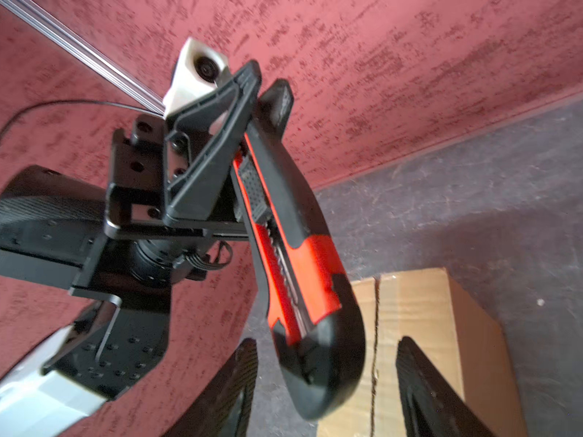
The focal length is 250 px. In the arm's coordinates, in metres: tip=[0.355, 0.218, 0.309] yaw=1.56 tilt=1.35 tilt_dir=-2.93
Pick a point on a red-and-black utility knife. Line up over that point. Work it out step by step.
Red-and-black utility knife: at (302, 273)
Where the gripper would land: (320, 352)
Gap right in the image ≈ 0.019 m, after correcting for the viewing angle (in raw pixels, the point is left of the landing spot)
Gap up in the image ≈ 0.012 m
Image right, in the arm's axes = (cos(yaw), sin(yaw)) = (cos(1.56), sin(1.56)) = (0.011, 1.000)
Image up, in the arm's axes = (-sin(yaw), cos(yaw)) = (-1.000, 0.011)
Move = gap right * image right + gap up * image up = 0.019 * (0.011, 1.000) + 0.012 * (-1.000, 0.011) = (-0.012, 0.019) m
Target = tip + move = (0.355, 0.218) + (-0.012, 0.019) = (0.343, 0.237) m
Length of the move = sqrt((-0.012)^2 + 0.019^2) = 0.022 m
Lined up before moving (within 0.02 m)? 0.022 >= 0.02, so no
